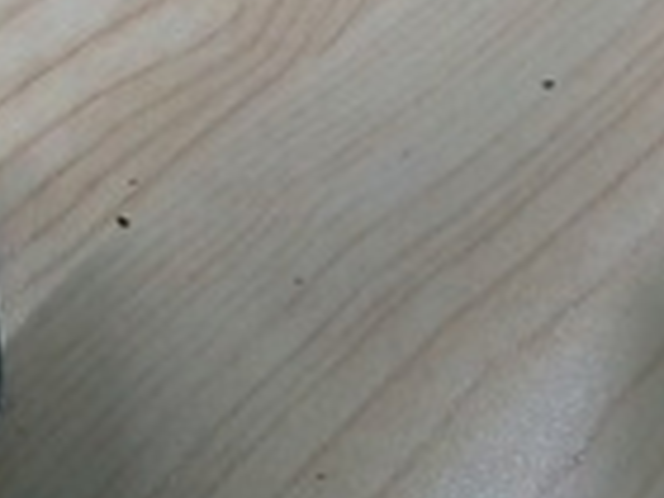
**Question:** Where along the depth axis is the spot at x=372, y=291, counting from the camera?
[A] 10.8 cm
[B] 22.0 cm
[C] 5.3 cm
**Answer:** A

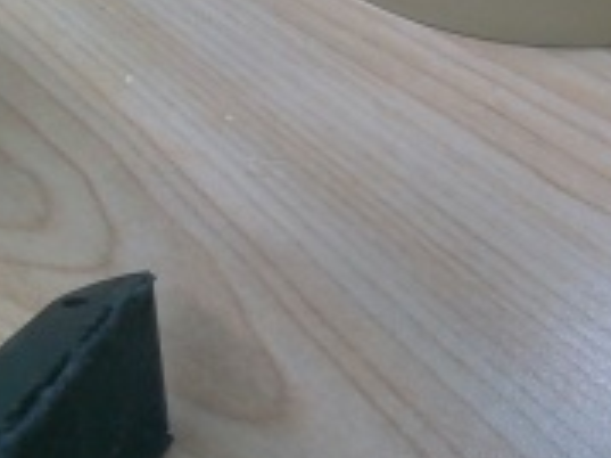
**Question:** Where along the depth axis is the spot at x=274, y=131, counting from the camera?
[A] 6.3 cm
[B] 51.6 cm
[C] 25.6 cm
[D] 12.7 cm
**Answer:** D

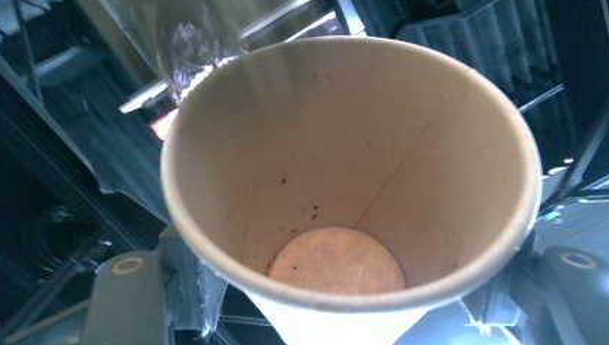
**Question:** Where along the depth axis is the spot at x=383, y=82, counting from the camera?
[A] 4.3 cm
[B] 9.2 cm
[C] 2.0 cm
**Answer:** B

